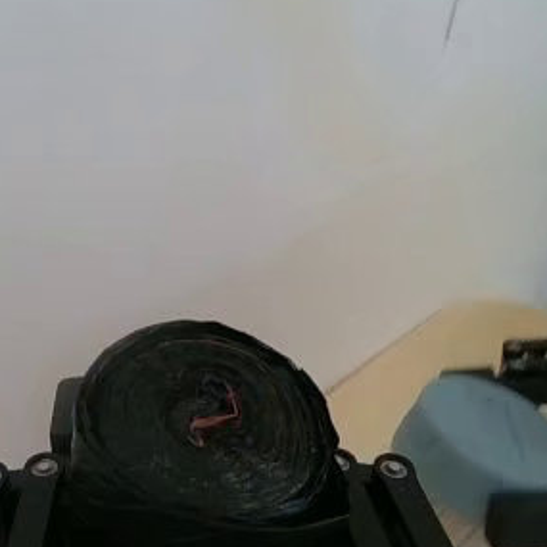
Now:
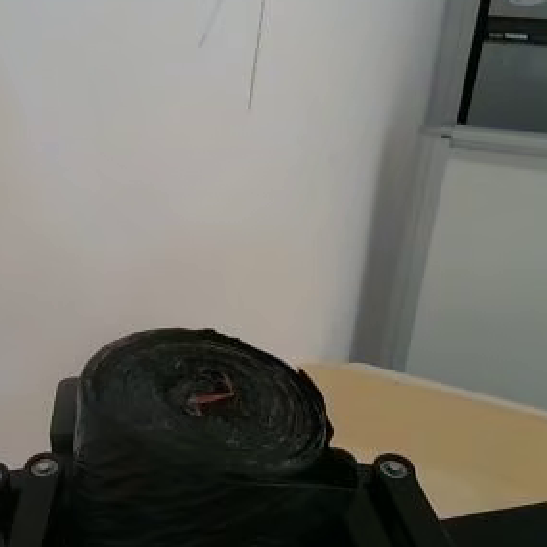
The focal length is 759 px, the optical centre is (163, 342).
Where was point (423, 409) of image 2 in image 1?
out of view
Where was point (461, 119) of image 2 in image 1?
out of view
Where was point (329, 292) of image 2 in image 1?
[537, 246]
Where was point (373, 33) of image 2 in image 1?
out of view
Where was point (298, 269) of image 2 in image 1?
[496, 215]
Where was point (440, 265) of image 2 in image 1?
out of view
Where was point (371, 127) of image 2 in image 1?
out of view
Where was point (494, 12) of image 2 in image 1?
out of view
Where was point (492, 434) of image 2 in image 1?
out of view
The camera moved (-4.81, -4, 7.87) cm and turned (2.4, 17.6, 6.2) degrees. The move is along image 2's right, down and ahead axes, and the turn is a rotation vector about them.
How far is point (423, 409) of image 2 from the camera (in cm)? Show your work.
Match in image 1: out of view, so can't triangulate
Estimated depth: about 61.9 cm
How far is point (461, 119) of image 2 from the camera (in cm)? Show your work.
Match in image 1: out of view, so can't triangulate
Estimated depth: about 115.9 cm
